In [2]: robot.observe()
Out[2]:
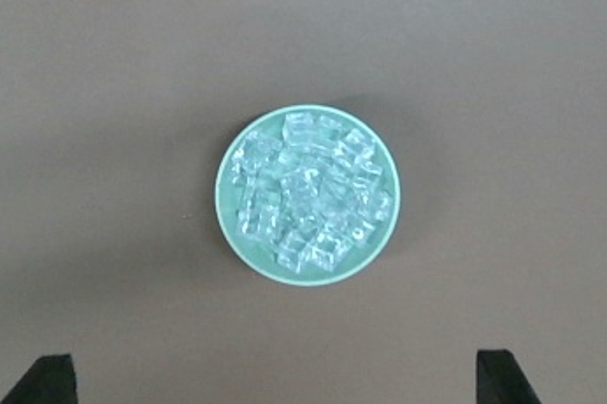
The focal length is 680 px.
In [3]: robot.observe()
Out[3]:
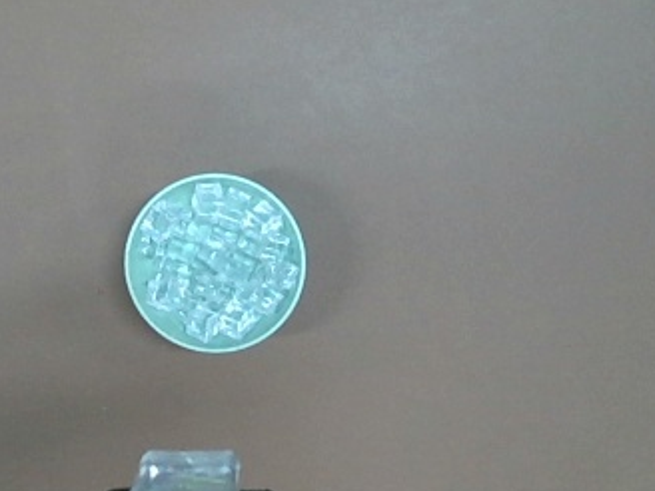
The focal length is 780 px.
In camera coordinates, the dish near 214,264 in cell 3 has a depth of 0.588 m.
